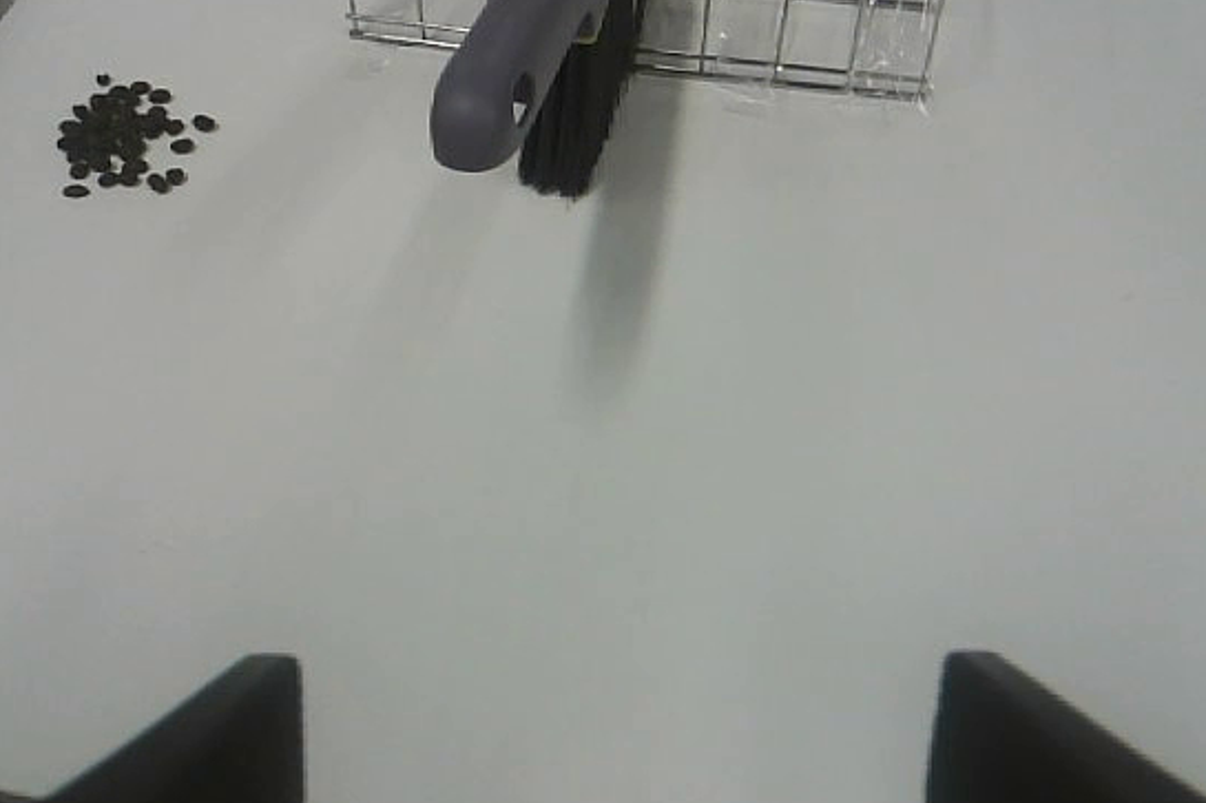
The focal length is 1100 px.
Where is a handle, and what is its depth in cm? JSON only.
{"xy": [549, 1], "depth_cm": 37.9}
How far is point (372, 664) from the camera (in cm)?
37.7
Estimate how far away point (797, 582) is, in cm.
39.5
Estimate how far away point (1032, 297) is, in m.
0.48
